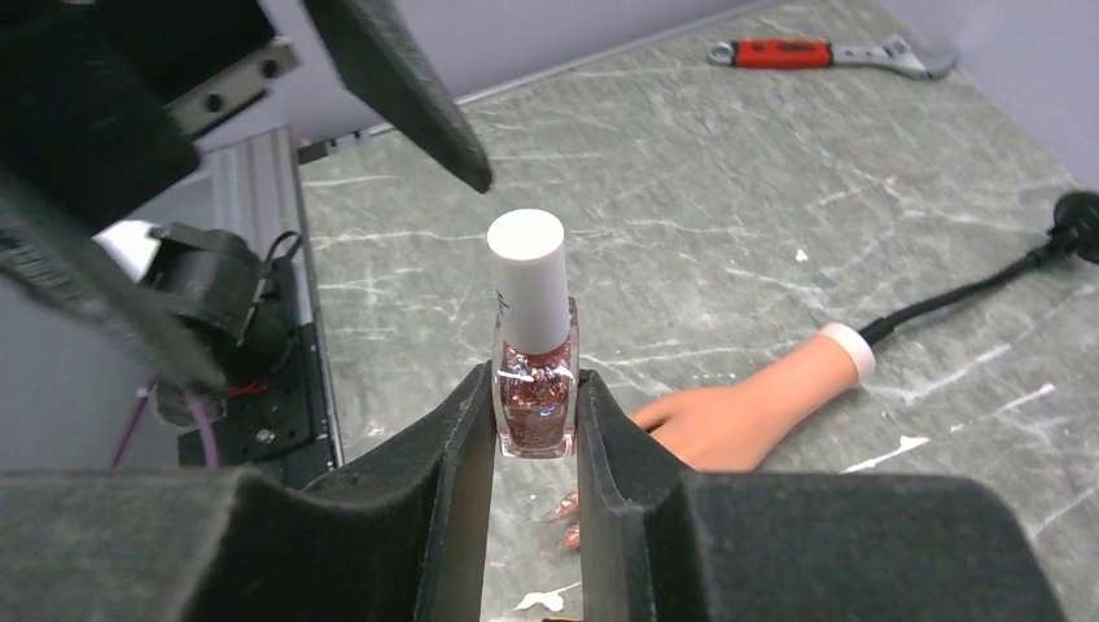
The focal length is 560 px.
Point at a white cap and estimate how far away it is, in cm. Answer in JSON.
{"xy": [528, 230], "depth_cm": 11.2}
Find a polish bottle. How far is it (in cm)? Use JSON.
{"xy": [535, 353], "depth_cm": 12.7}
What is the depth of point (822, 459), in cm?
42.0
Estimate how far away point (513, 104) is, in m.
0.643
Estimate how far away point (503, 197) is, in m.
0.576
